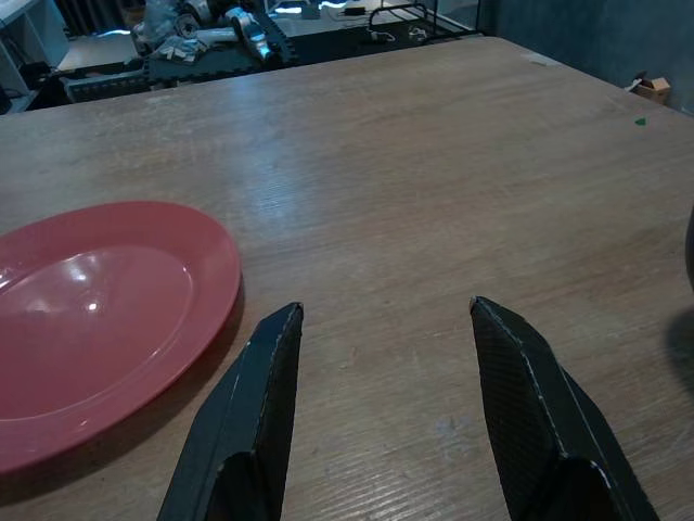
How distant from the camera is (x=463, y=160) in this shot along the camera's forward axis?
0.375m

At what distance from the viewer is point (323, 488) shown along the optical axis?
0.571 feet

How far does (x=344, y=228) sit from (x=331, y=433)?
0.497 feet

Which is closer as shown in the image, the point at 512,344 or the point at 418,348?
the point at 512,344

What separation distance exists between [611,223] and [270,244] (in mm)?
228

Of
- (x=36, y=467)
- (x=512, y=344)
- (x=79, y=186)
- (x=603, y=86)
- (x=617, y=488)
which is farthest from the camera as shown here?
(x=603, y=86)

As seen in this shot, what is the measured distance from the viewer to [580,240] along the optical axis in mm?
283

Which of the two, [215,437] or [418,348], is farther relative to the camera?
[418,348]

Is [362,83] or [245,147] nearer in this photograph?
[245,147]

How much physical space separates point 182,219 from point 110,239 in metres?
0.050

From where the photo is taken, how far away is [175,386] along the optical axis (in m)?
0.216

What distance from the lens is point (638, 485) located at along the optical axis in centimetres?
6.2

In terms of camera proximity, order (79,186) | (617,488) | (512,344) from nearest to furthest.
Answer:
(617,488) < (512,344) < (79,186)

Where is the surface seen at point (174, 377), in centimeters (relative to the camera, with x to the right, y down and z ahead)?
(-8.0, 5.4, 20.0)

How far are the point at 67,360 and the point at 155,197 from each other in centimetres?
16.9

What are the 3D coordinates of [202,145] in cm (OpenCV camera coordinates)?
(-14.5, -10.9, 43.0)

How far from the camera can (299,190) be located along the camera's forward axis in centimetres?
35.3

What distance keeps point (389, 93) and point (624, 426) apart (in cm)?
42.0

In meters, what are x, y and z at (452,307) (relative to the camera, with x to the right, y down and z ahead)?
(0.056, 0.027, 0.242)

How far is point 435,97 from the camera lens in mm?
492

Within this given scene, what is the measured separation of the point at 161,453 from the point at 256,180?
0.768 feet

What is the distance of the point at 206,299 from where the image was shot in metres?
0.242

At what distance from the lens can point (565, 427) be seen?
0.068 meters
